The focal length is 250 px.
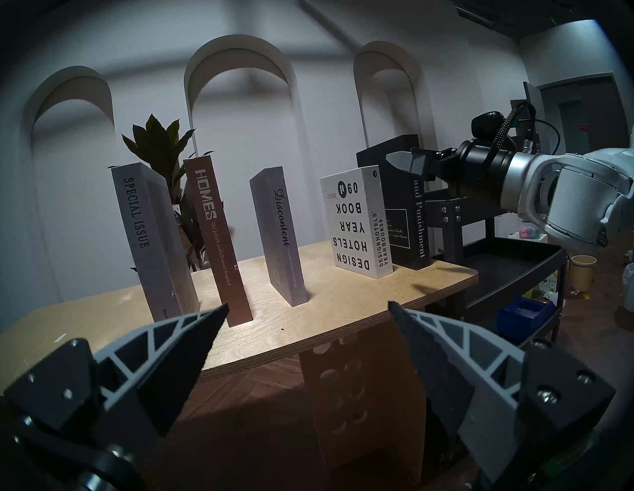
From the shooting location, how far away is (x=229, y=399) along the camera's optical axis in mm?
1197

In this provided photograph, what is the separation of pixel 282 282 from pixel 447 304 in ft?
1.20

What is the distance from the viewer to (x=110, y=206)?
150.9 centimetres

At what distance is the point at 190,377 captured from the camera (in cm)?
8.7

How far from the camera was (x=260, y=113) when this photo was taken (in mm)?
1812

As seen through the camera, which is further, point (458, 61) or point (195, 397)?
point (458, 61)

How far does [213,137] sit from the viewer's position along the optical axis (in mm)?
1723

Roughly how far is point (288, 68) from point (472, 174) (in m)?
1.94

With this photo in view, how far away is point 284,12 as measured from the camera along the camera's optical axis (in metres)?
1.59

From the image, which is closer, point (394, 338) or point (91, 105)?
point (394, 338)

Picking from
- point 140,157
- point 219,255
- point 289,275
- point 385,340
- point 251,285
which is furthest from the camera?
point 140,157

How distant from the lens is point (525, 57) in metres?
2.89

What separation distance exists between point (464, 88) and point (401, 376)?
9.479ft

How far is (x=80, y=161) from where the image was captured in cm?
139.5

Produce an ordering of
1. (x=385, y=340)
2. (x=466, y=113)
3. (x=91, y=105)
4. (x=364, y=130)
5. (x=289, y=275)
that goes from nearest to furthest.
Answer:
1. (x=289, y=275)
2. (x=385, y=340)
3. (x=91, y=105)
4. (x=364, y=130)
5. (x=466, y=113)

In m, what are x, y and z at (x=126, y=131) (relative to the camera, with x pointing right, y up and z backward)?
(-1.218, 0.731, -1.353)

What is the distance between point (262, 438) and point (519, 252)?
51.61 inches

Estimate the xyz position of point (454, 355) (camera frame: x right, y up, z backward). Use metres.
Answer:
(0.043, -0.034, -0.072)

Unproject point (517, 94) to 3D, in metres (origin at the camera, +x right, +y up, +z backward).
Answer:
(2.930, 2.186, -2.917)

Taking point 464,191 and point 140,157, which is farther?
point 140,157

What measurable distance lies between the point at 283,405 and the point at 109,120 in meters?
2.14

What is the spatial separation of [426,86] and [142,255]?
266.4 centimetres

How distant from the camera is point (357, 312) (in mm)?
372
